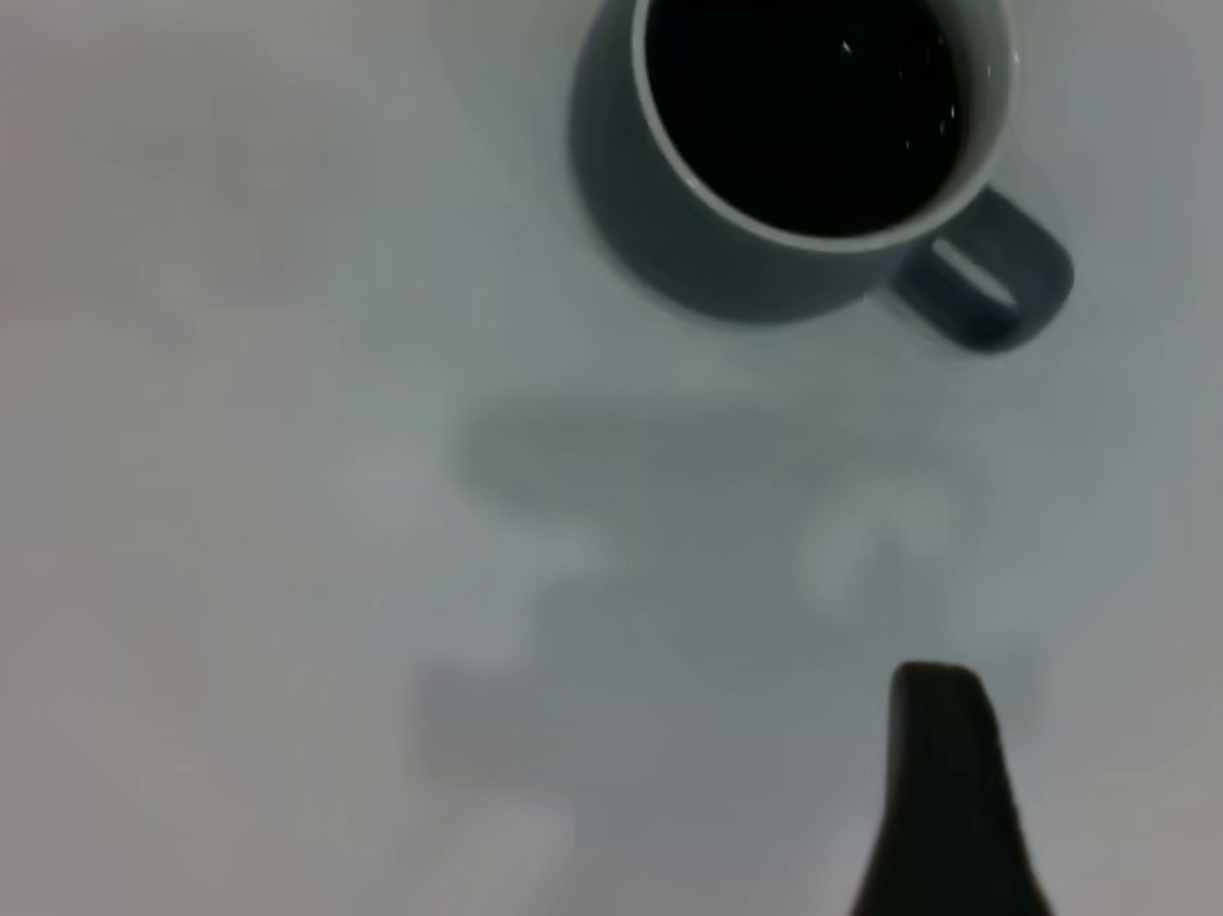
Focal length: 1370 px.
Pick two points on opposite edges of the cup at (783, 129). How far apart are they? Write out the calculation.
True span ≈ 11.8 cm
Edges: (580, 179), (1017, 73)
Span in the image = sqrt((1017 - 580)^2 + (179 - 73)^2) = 450 px
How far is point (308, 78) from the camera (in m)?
0.352
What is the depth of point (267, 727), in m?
0.332
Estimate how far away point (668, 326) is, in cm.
36.6
